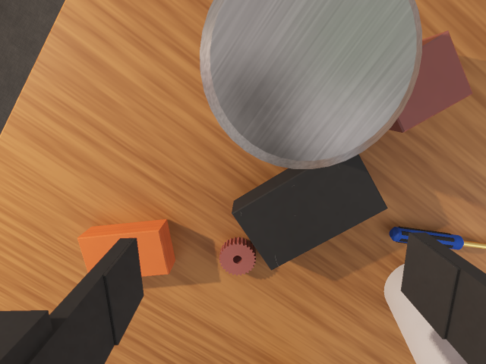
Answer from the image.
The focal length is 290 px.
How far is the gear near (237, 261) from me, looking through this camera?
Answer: 22.9 centimeters
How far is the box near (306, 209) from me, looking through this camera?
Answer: 19.4 centimeters
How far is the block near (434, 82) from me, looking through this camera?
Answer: 15.7 centimeters
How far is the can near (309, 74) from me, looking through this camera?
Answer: 9.3 centimeters
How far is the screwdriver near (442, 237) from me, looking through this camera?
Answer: 21.6 centimeters
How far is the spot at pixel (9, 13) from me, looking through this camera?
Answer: 93.7 centimeters
